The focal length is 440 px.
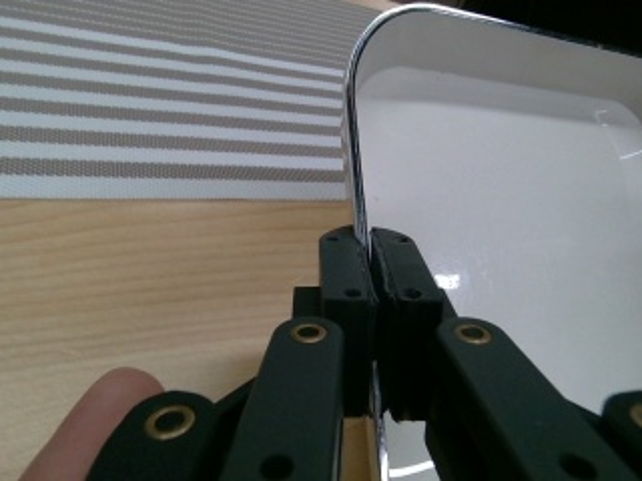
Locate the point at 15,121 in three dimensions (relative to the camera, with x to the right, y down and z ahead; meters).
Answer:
(-0.150, -0.058, 0.211)

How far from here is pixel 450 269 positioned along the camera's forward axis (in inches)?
6.16

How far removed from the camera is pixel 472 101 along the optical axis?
0.598ft

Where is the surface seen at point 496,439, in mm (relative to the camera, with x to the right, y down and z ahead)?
(21, 24, 51)

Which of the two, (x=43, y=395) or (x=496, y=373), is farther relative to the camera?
(x=43, y=395)

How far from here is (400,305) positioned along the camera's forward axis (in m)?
0.08

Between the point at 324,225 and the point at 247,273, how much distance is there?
0.06 meters

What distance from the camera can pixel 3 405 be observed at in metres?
0.14

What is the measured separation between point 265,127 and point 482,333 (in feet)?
0.76

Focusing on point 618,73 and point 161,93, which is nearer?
point 618,73

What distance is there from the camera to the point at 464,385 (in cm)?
6.0

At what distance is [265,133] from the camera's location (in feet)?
0.90

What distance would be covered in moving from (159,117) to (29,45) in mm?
88

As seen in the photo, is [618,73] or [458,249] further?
[618,73]

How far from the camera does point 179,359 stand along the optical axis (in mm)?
166

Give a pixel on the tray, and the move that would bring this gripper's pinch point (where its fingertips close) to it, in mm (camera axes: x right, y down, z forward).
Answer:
[524, 229], offset (70, -11, 59)

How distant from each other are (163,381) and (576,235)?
17.1 cm

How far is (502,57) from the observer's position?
176 mm
